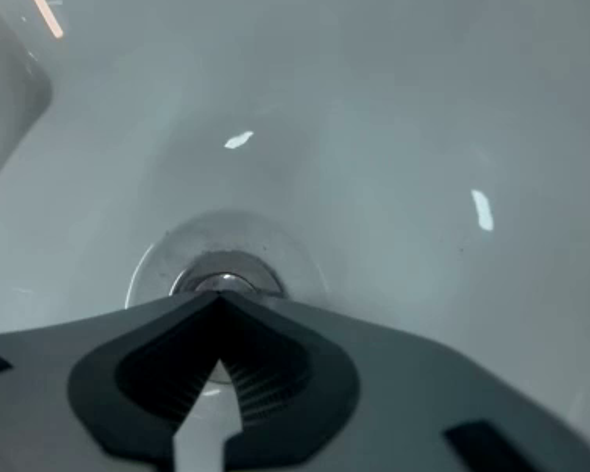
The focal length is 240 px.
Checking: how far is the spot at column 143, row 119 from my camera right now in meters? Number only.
0.276

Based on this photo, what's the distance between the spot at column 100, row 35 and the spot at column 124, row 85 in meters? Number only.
0.133

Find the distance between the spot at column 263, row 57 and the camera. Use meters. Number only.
0.291

